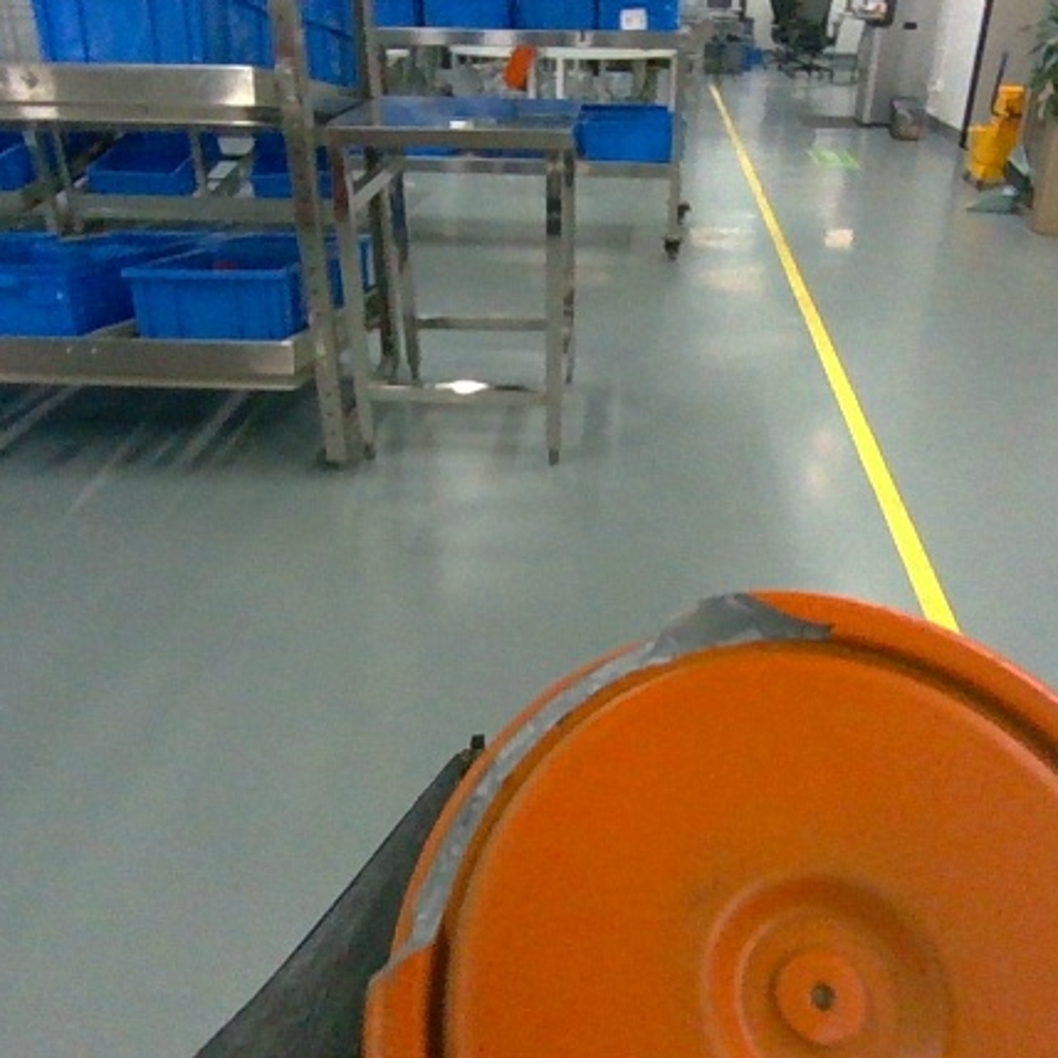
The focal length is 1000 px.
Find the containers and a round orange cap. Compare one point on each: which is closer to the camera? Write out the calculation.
Containers: pixel (228, 287), depth ≈ 214.0 cm
Round orange cap: pixel (834, 908), depth ≈ 7.6 cm
Compare the depths: 7.6 < 214.0
Answer: round orange cap
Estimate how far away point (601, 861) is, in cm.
7.8
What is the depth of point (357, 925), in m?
0.08
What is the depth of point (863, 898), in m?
0.08
